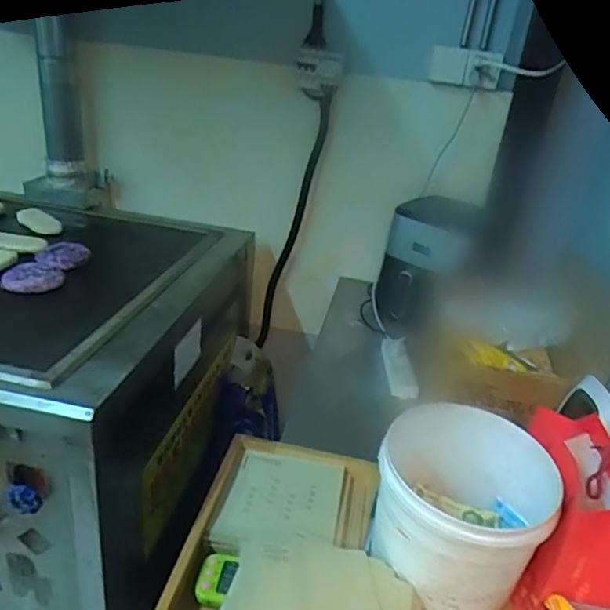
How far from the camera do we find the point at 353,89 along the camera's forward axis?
4.421 ft

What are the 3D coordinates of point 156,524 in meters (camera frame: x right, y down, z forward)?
(-0.309, 0.456, 1.109)

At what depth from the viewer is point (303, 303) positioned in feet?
5.571

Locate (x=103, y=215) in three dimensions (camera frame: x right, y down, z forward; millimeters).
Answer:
(-606, -271, 1607)

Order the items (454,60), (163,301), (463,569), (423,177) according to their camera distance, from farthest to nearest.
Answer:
(423,177) > (454,60) > (163,301) > (463,569)

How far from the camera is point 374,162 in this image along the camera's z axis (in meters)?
1.436

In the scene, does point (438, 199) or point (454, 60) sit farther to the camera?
point (438, 199)

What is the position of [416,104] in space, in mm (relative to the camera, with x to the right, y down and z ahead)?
(284, -509, 1354)

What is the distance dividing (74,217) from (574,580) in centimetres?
149.3

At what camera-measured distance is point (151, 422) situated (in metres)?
1.126

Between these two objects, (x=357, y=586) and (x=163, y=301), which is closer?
(x=357, y=586)

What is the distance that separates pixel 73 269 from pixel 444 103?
98.1cm

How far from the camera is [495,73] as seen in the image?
1.289 metres

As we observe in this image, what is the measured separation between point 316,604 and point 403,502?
6.01 inches

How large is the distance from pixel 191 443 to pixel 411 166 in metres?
0.903

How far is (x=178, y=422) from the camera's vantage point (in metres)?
1.126

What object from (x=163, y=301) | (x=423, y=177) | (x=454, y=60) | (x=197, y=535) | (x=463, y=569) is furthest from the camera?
(x=423, y=177)

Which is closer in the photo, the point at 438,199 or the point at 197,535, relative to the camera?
the point at 197,535

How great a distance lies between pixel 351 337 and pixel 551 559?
728 millimetres

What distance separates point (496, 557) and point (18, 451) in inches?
28.20

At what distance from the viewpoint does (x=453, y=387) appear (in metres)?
0.918

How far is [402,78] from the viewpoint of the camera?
1325 mm

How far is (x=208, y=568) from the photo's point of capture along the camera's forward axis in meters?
0.665
